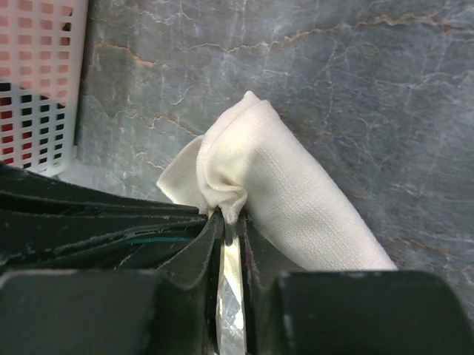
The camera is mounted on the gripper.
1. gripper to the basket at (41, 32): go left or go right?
Left.
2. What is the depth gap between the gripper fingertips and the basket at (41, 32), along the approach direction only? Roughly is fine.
About 0.12 m.
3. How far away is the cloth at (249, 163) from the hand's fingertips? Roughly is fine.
About 0.04 m.
